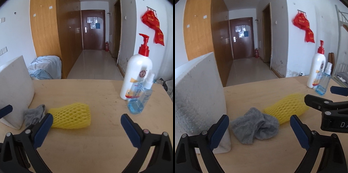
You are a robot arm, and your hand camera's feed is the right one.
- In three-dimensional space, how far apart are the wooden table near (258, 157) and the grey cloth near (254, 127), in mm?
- 63mm
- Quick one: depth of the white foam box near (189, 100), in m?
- 0.049m
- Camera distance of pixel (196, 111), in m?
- 0.057m
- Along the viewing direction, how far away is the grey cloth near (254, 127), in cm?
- 15.0cm
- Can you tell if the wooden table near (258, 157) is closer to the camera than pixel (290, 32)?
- Yes
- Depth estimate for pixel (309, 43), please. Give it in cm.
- 128.3cm
